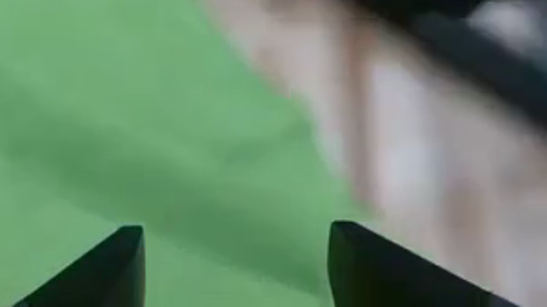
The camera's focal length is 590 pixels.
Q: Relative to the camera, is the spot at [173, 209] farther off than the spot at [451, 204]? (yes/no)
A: no
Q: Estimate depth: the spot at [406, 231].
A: 347 mm
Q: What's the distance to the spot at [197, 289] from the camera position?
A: 233 mm
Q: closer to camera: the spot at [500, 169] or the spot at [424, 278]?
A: the spot at [424, 278]
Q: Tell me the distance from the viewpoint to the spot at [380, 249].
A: 94 mm
